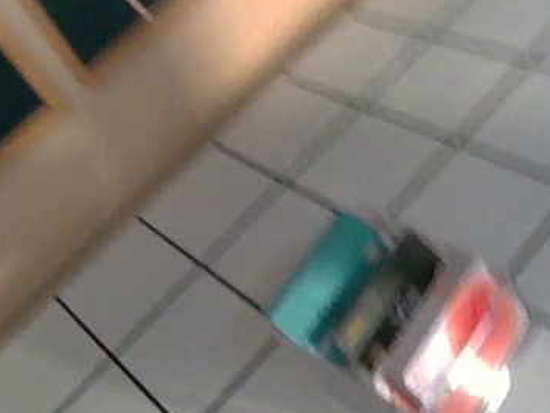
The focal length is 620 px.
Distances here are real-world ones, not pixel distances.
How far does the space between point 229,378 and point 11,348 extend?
20.9cm

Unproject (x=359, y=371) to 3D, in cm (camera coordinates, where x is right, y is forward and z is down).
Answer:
(4.8, 34.3, 9.4)

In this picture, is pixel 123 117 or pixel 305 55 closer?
pixel 123 117

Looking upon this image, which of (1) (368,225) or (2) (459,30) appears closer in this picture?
(1) (368,225)

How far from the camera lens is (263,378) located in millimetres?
412

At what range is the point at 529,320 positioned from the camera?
377 millimetres

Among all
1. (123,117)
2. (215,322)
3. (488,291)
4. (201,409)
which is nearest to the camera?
(488,291)

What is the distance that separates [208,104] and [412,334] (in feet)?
1.155

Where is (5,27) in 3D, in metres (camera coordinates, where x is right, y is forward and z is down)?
(-0.200, 0.463, -0.132)

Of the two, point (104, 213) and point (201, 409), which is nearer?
point (201, 409)

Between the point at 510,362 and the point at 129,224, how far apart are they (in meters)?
0.343

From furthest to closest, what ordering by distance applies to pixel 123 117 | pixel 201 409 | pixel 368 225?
pixel 123 117
pixel 201 409
pixel 368 225

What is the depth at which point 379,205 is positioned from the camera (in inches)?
18.64

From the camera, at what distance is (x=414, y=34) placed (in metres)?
0.591

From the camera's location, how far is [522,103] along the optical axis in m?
0.492

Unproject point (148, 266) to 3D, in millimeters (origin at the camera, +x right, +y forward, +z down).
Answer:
(-107, 514, 51)

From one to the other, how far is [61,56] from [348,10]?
0.299 meters

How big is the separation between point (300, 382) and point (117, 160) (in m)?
0.279

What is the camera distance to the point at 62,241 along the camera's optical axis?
555mm

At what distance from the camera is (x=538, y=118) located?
477 mm

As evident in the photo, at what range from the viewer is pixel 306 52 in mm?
629

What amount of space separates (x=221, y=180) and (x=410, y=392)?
0.937 feet

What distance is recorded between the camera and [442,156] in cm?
48.5
